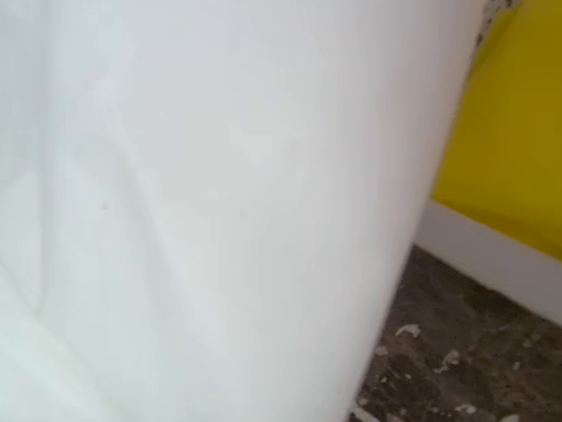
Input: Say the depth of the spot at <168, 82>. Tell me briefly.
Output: Roughly 74 millimetres from the viewpoint.
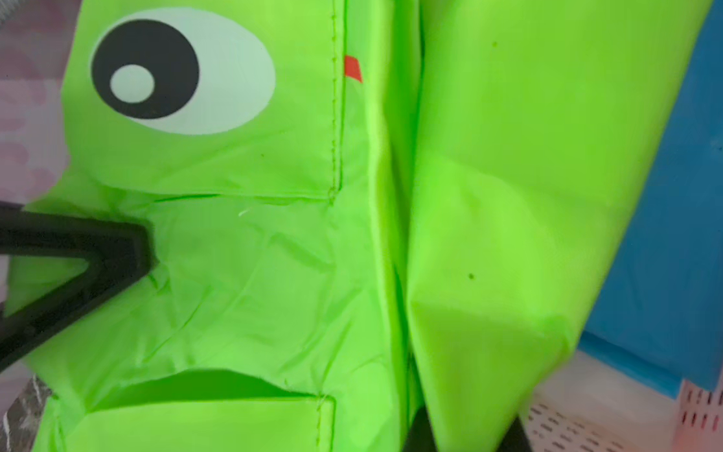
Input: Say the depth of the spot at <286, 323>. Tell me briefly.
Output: Roughly 142 millimetres from the viewpoint.
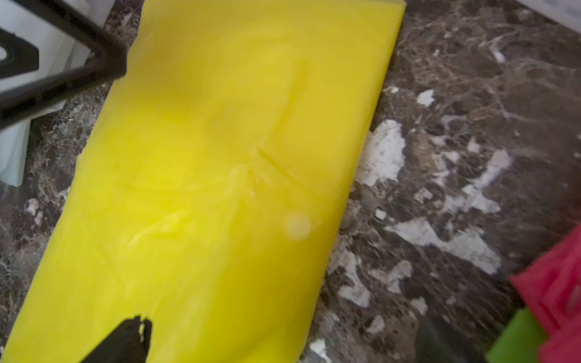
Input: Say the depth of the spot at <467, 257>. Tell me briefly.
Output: Roughly 160 millimetres from the viewpoint.
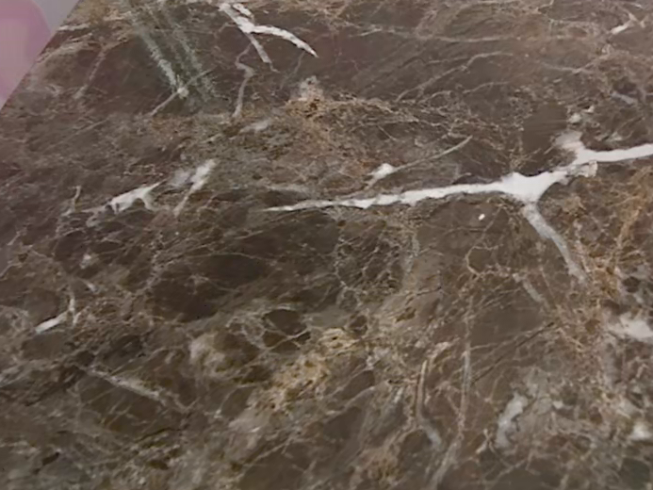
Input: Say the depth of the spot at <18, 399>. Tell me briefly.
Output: Roughly 243 millimetres from the viewpoint.
